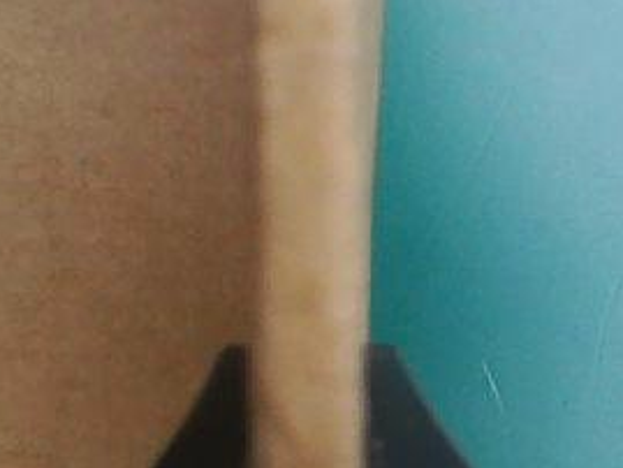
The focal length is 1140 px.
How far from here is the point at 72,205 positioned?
6.36 inches

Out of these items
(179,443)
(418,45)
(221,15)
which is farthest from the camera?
(418,45)

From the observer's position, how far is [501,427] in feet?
0.887

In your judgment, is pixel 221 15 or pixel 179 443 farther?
pixel 221 15

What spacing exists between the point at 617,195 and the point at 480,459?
69mm

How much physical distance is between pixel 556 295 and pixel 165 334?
5.01 inches

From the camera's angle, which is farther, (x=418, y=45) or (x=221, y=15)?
(x=418, y=45)

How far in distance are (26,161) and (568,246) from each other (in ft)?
0.473

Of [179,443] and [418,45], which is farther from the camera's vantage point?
[418,45]

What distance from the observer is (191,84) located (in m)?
0.155

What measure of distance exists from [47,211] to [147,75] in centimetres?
2.5

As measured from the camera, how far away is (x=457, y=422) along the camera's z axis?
0.891ft

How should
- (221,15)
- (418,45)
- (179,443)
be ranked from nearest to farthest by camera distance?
(179,443) < (221,15) < (418,45)

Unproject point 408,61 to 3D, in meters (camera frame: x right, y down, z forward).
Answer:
(0.023, -0.040, 0.266)

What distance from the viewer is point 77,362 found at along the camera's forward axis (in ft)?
0.548

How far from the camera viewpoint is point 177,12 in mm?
153

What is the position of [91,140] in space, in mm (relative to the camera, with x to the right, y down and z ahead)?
(-31, -13, 159)

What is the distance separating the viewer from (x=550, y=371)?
0.878ft

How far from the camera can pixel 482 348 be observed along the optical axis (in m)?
0.269

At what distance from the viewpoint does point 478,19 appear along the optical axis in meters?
0.263

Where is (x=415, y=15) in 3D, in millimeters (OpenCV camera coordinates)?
(24, -51, 265)

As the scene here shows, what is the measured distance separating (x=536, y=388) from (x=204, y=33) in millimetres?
146
